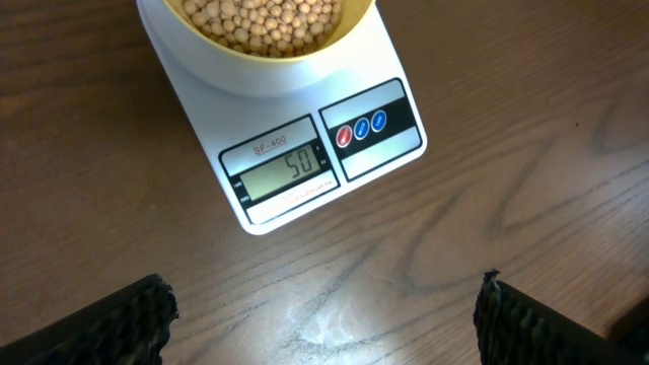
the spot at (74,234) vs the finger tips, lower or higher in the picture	higher
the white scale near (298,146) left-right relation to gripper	left
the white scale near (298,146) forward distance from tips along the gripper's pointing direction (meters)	0.14
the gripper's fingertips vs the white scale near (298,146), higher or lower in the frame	lower
